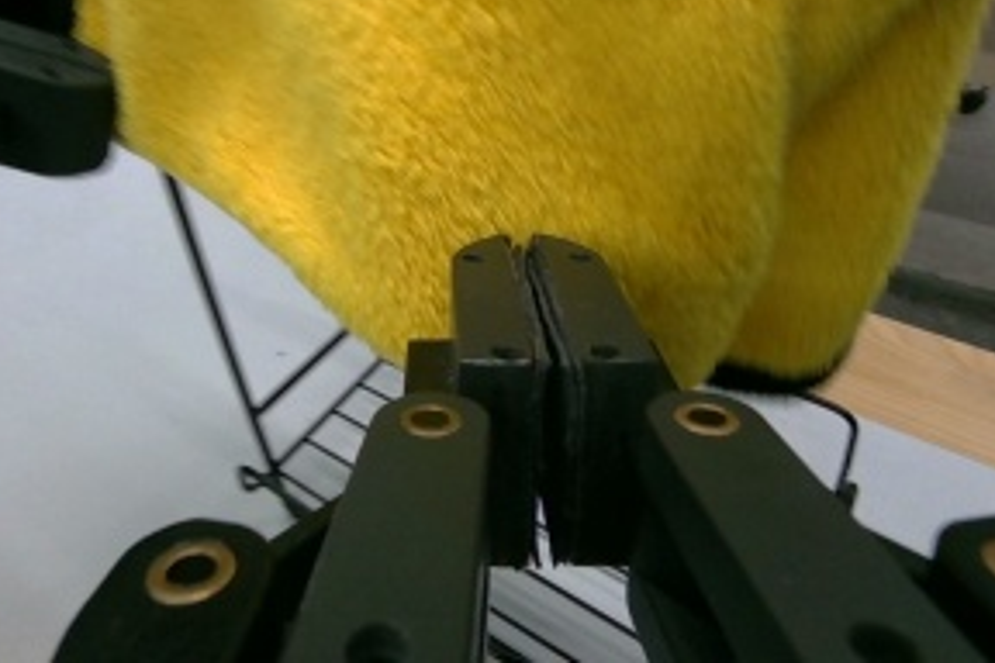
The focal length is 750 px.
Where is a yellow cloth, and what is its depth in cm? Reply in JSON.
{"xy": [606, 39], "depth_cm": 12.2}
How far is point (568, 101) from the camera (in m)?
0.127
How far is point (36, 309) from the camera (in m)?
0.444
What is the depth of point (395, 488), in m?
0.061
